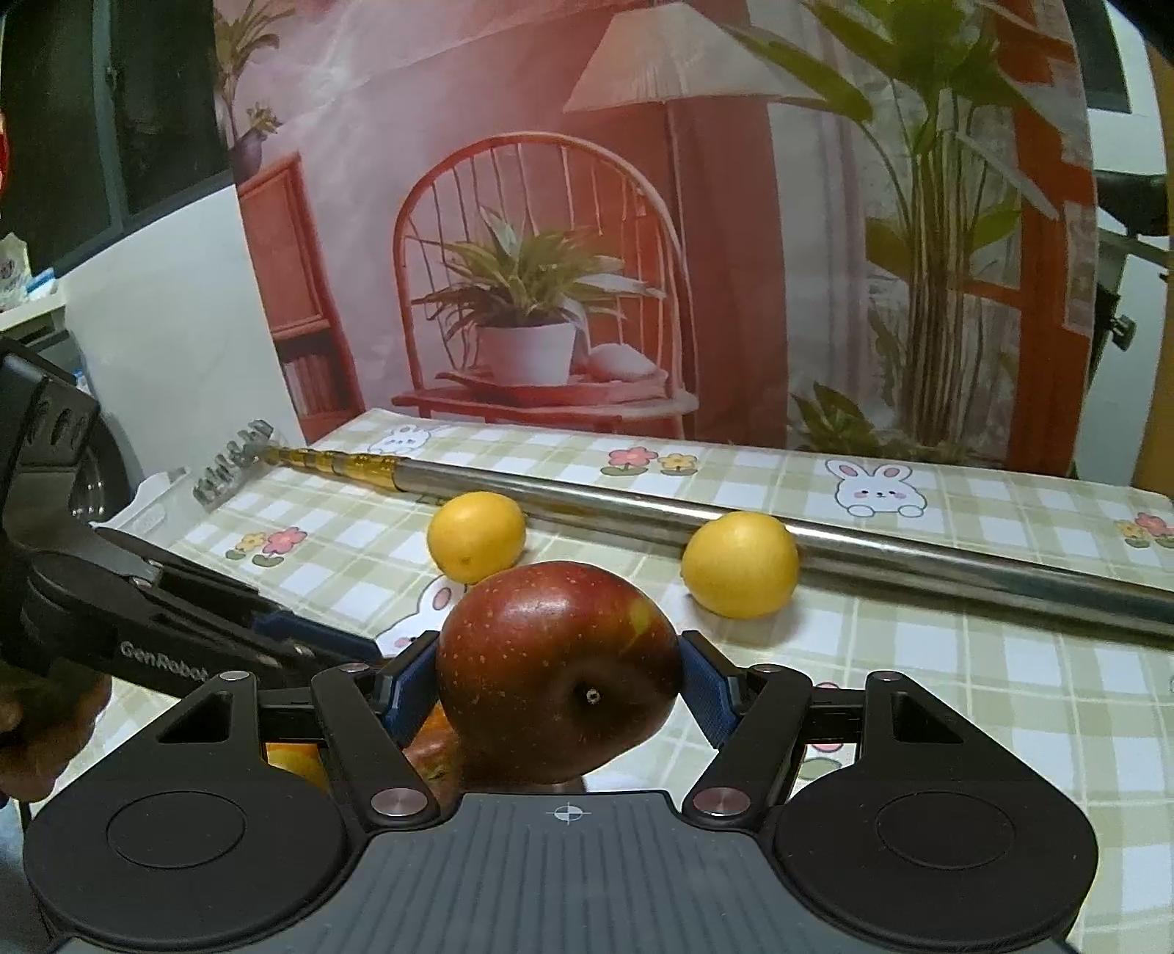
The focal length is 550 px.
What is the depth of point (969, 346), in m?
0.469
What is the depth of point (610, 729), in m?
0.119
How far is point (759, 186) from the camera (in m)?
0.487
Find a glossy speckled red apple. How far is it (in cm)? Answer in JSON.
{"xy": [558, 665], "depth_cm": 11.3}
